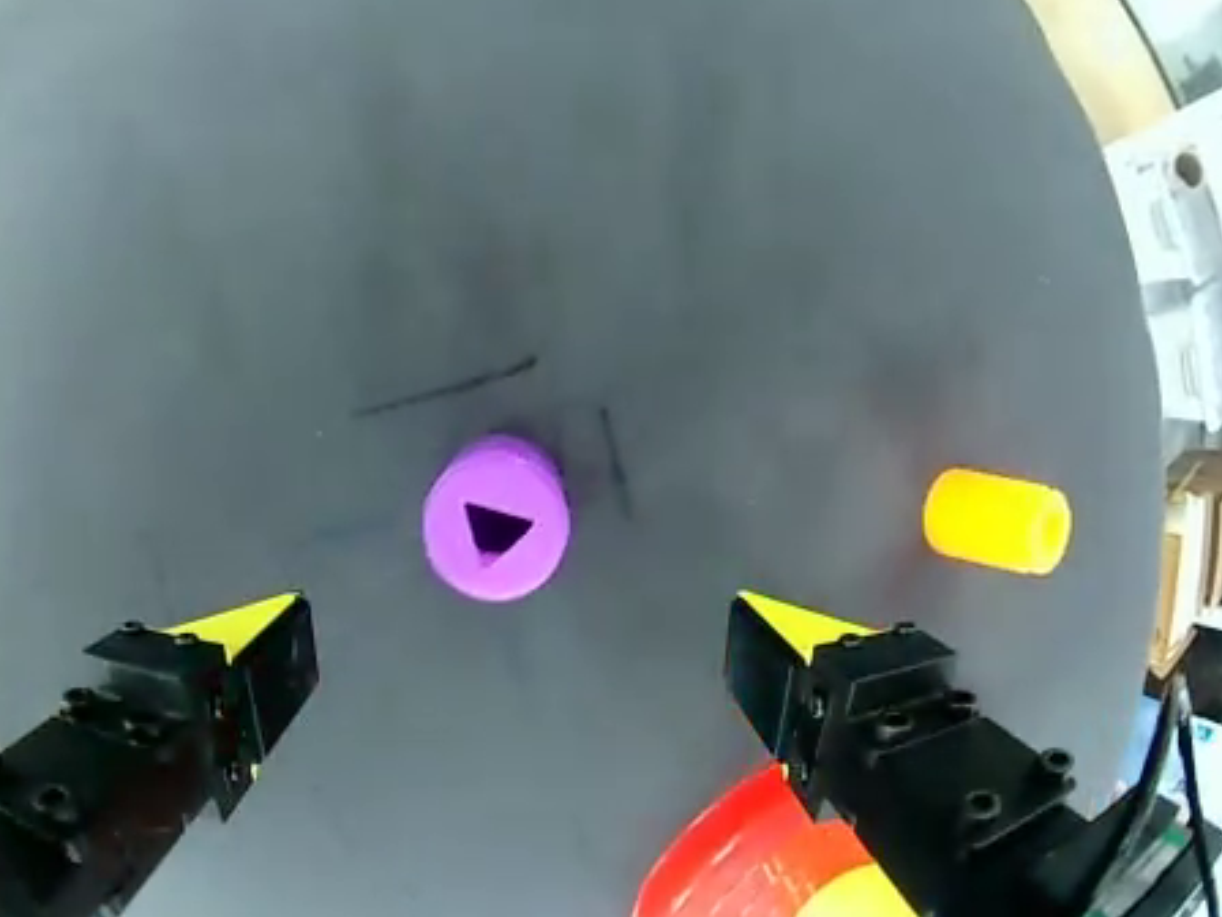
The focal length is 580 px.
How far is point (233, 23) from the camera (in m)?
0.168
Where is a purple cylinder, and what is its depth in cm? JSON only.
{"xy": [497, 522], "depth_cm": 11.6}
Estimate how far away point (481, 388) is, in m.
0.167
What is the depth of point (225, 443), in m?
0.164
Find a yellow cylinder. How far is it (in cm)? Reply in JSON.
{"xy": [999, 522], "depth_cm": 13.7}
